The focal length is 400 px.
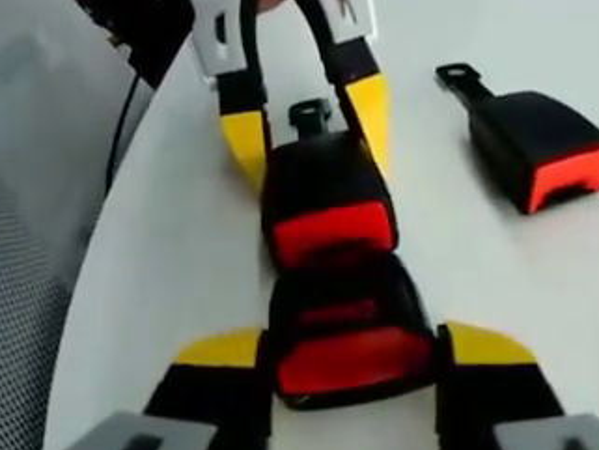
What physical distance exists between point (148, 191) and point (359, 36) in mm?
153

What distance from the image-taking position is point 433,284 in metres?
0.141

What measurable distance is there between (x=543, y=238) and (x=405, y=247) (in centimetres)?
5.9

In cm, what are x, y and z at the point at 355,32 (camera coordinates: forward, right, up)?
(17.6, 2.7, 9.4)

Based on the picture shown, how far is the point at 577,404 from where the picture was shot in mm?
92

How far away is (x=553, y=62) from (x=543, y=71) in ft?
0.075

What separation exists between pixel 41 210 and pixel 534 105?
28.8 cm

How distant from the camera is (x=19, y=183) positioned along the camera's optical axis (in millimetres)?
205

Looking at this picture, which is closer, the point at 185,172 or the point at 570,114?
the point at 570,114

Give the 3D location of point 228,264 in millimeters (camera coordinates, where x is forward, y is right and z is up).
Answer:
(173, -31, -18)

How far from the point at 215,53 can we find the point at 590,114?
0.222 m

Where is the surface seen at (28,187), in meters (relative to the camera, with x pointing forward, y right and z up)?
(0.211, -0.176, 0.016)

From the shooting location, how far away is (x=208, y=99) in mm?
312

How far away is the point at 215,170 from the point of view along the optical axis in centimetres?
23.0

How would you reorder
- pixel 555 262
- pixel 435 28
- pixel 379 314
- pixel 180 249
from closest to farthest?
1. pixel 379 314
2. pixel 555 262
3. pixel 180 249
4. pixel 435 28

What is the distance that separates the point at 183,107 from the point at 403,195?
0.707 ft

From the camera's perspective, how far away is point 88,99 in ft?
0.968

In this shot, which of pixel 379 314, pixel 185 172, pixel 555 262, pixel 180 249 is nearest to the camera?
pixel 379 314

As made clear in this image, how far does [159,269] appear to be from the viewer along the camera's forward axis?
0.591ft

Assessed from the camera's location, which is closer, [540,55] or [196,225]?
[196,225]

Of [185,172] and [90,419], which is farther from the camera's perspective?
[185,172]

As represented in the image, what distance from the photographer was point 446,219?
0.532ft

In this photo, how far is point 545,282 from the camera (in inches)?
4.97
